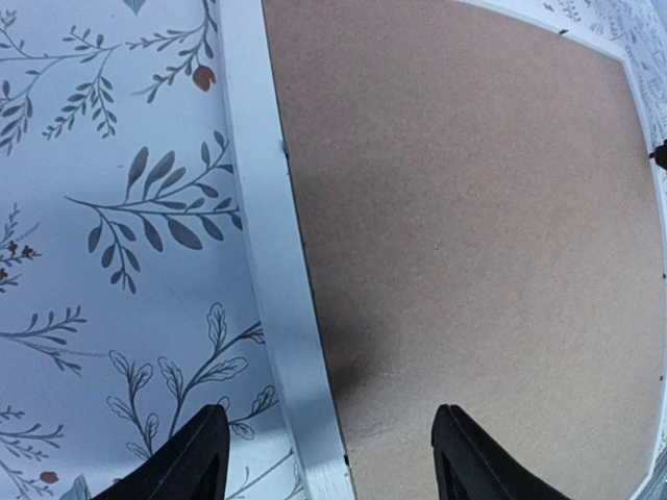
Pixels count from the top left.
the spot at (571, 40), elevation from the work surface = 0 centimetres
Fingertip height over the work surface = 2 centimetres
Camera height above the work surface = 11 centimetres
